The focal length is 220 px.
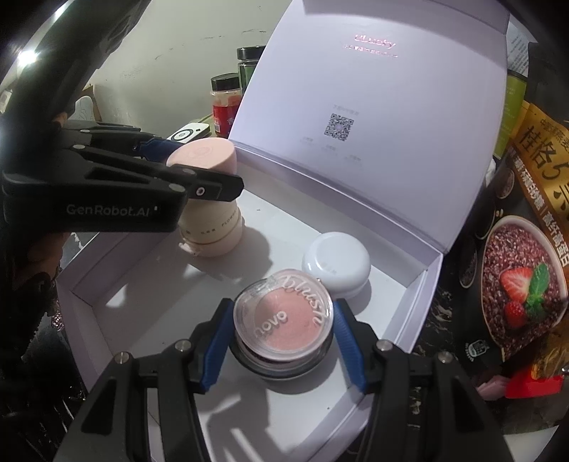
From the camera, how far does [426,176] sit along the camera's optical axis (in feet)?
0.38

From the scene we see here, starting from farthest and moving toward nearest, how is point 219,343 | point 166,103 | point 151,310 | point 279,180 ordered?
point 166,103 → point 279,180 → point 151,310 → point 219,343

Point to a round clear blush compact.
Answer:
(284, 316)

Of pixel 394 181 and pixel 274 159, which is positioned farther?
pixel 274 159

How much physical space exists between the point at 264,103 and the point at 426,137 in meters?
0.14

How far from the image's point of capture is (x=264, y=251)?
0.19 m

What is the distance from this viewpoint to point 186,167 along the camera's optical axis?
103 mm

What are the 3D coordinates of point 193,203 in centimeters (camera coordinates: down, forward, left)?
(-2.9, 13.8, 6.0)

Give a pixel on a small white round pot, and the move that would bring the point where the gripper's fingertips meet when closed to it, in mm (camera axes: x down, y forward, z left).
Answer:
(336, 268), offset (-22, 11, -34)

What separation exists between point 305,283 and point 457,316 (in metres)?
0.15

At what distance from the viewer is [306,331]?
0.11 metres

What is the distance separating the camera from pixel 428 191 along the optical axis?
119 mm

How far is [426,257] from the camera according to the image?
0.13 meters

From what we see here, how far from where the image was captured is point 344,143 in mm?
144

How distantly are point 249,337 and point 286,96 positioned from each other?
18.7 centimetres

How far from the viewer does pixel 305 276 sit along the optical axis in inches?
4.94

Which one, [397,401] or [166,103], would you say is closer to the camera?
[397,401]

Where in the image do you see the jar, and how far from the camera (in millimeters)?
(213, 228), 159 millimeters

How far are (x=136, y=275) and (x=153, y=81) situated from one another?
0.62 m

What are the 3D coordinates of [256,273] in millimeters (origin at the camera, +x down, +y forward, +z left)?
(22, 179, 22)
